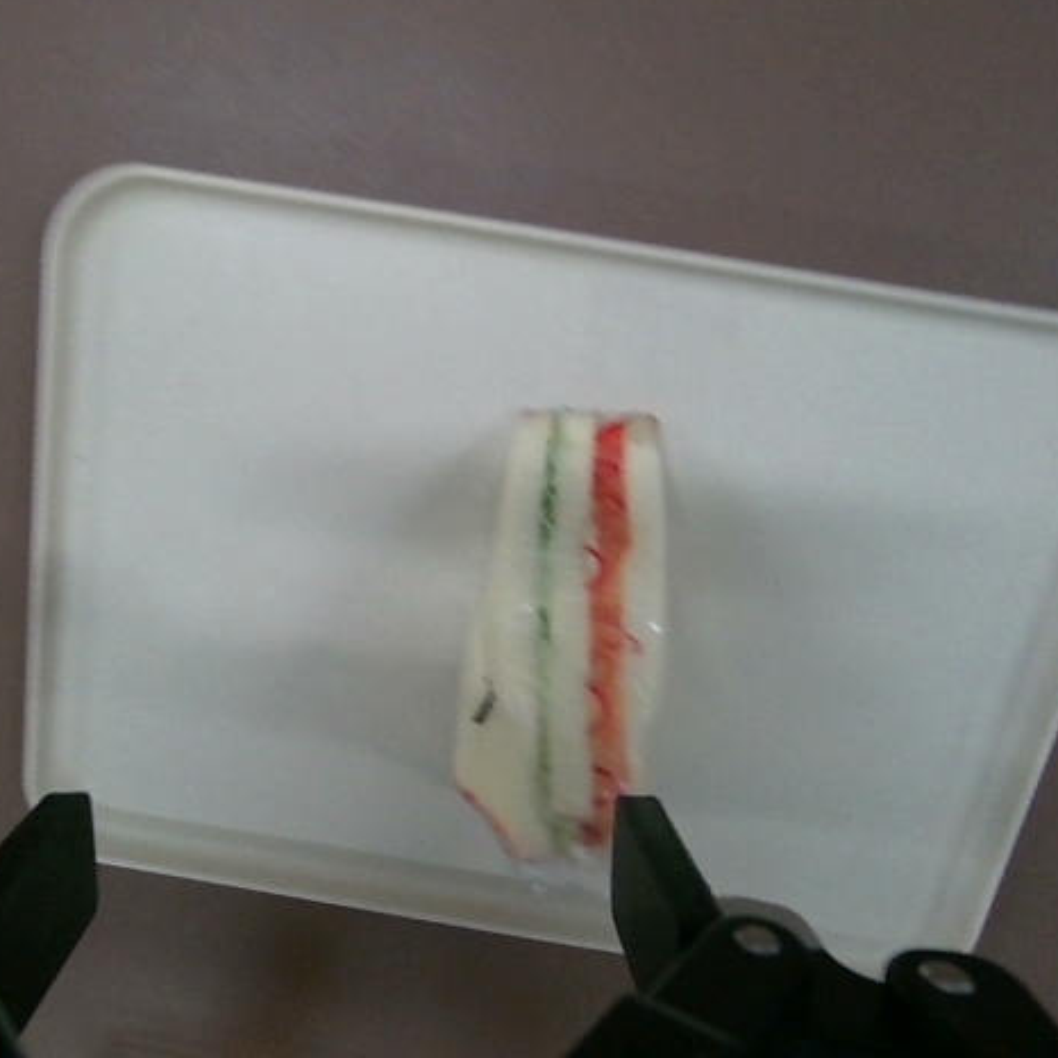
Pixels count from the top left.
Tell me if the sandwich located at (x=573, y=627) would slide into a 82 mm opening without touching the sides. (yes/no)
yes
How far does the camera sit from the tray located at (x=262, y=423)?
315 mm
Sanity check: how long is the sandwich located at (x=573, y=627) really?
146 mm
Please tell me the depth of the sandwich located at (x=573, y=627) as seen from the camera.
259 mm
